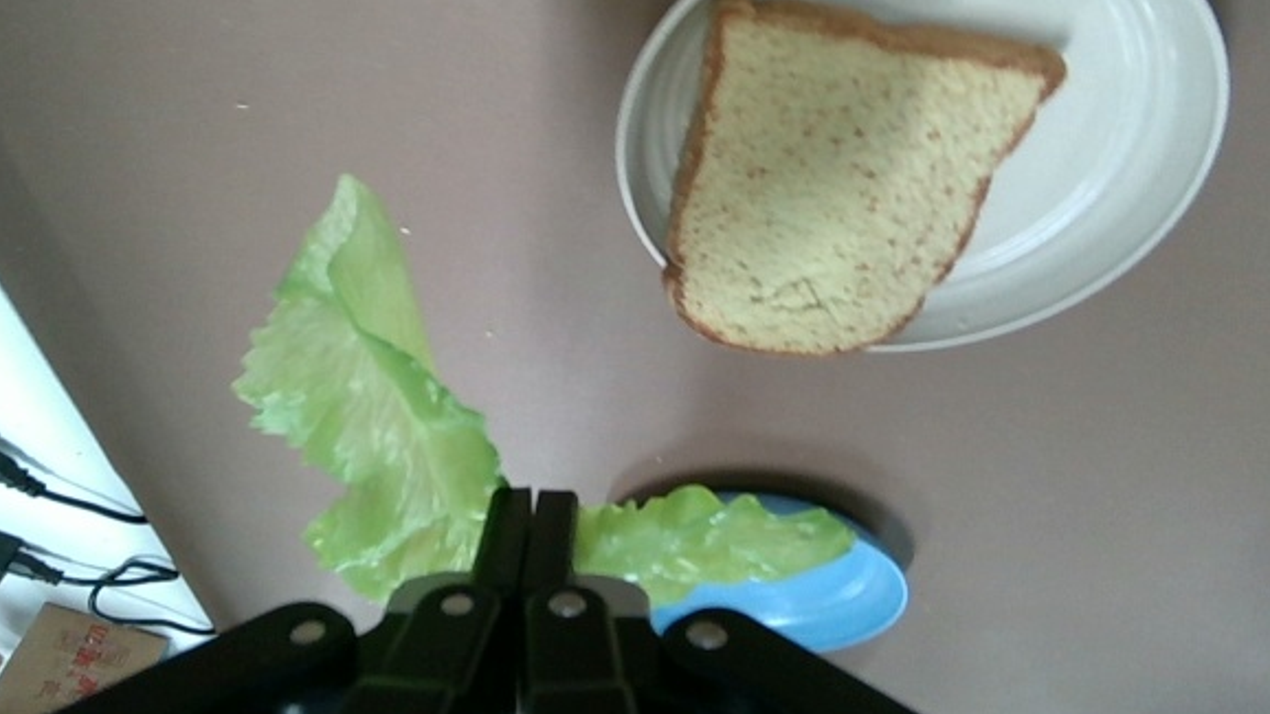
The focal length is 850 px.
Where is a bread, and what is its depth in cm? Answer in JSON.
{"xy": [849, 139], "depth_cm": 28.4}
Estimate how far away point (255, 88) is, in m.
0.345
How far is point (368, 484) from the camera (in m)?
0.166
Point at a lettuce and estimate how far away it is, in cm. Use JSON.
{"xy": [337, 381], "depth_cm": 16.8}
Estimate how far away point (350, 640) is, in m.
0.111
